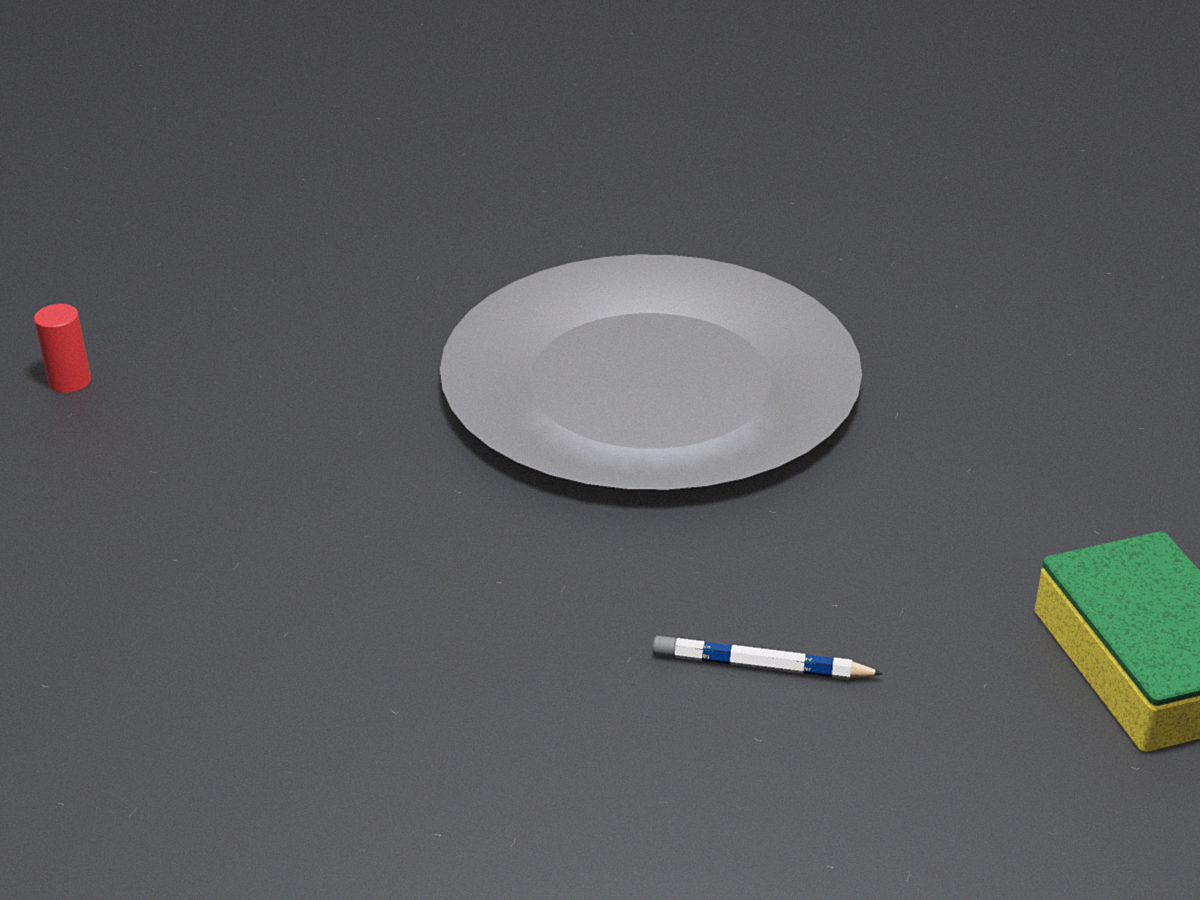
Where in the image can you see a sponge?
(1131, 631)

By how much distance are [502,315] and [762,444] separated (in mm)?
215

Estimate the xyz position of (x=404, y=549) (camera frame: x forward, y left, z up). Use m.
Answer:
(1.047, 0.110, -0.056)

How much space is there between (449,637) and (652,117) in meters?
0.625

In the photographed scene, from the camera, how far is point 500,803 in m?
0.892

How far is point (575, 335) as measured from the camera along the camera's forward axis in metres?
1.217

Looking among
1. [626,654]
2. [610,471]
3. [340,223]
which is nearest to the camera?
[626,654]

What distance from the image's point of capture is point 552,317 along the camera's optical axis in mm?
1227

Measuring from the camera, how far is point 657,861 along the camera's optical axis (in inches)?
33.96

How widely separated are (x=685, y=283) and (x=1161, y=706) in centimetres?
47.7

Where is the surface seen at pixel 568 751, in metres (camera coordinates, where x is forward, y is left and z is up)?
(0.920, 0.016, -0.149)

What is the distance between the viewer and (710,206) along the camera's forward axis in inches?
53.66

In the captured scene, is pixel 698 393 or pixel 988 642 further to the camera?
pixel 698 393

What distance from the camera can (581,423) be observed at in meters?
1.137

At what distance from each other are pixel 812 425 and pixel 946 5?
683mm

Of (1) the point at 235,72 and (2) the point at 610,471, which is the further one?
(1) the point at 235,72

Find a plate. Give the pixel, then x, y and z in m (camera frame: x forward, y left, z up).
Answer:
[650, 371], at (1.182, -0.032, 0.050)

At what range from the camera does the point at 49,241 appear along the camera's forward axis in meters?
1.329

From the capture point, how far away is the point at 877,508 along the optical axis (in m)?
1.074
